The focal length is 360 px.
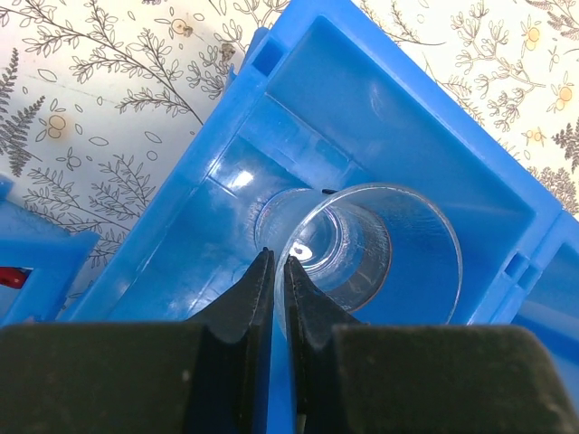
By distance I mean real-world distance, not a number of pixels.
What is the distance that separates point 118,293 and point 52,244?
0.06 metres

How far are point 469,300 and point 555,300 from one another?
0.14 metres

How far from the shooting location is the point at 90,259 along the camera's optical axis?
0.22 meters

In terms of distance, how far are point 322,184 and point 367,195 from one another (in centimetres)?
9.1

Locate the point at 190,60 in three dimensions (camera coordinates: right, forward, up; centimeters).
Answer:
(-5.8, 22.2, 10.1)

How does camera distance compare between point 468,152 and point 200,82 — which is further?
point 200,82

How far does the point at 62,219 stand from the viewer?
0.22m

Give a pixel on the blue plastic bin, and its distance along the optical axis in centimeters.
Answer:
(380, 100), 15.5 centimeters

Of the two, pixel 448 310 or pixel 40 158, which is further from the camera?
pixel 40 158

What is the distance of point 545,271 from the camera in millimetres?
214

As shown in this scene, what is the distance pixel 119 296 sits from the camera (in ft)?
0.40

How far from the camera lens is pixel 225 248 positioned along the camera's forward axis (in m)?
0.24

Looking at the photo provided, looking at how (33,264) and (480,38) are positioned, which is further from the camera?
(480,38)

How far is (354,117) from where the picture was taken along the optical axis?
0.19m

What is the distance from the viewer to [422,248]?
0.17 m

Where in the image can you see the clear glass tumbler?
(398, 272)

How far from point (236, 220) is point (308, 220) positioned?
0.11 m

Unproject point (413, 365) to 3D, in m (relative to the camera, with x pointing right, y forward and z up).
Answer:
(0.012, 0.032, -0.013)

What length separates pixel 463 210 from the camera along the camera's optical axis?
7.55 inches
